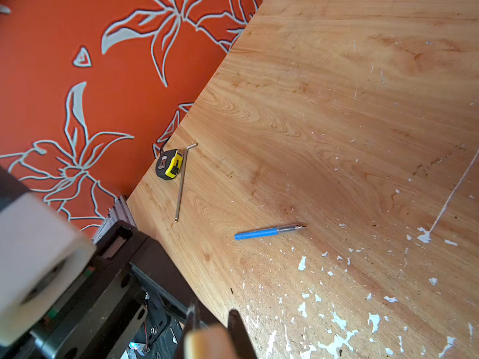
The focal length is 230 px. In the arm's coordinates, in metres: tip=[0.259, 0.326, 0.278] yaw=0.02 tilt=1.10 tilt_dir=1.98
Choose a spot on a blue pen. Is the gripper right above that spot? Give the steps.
Blue pen: pixel (271, 231)
Going straight down, the gripper lands at: (340, 323)
Error right in the picture: about -0.067 m
Error up in the picture: about 0.121 m
Picture right, in the arm's axes = (cos(yaw), sin(yaw)) = (cos(0.02), sin(0.02)) = (1.000, 0.020)
Picture up, in the arm's axes = (-sin(yaw), cos(yaw)) = (-0.020, 1.000)
Move = error right * picture right + error up * picture up = -0.067 * (1.000, 0.020) + 0.121 * (-0.020, 1.000) = (-0.069, 0.120) m
New position = tip + move = (0.259, 0.326) + (-0.069, 0.120) = (0.190, 0.446) m
Distance to move = sqrt((-0.069)^2 + 0.120^2) = 0.138 m
Lined up (within 0.02 m)? 0.138 >= 0.02, so no
